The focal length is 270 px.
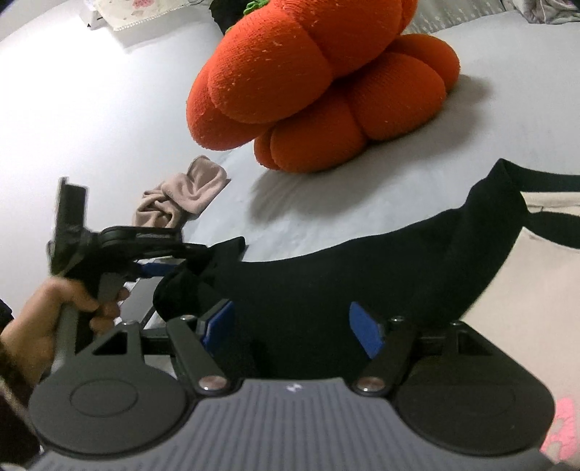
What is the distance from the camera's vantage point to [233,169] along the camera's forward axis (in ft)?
2.491

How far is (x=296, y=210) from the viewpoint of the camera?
0.985ft

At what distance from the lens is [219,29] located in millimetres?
1807

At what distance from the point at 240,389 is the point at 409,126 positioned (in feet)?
0.956

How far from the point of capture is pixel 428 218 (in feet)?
0.508

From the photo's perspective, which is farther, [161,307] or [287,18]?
[161,307]

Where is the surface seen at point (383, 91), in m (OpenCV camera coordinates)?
(0.095, -0.156, 0.242)

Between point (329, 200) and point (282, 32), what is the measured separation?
0.553 feet

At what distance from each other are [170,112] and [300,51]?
5.722 ft

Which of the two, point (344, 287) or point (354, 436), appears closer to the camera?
point (354, 436)

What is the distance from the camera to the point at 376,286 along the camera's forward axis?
152 millimetres

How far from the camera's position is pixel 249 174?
0.589m

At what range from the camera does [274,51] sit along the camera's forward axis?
7.31 inches

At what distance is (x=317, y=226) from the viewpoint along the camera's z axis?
25.0 centimetres

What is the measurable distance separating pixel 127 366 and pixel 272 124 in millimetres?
305

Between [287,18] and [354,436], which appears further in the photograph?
[287,18]

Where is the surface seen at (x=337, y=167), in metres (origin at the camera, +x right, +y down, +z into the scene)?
(0.054, -0.088, 0.319)

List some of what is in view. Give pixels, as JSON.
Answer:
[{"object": "beige cloth", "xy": [525, 283]}]
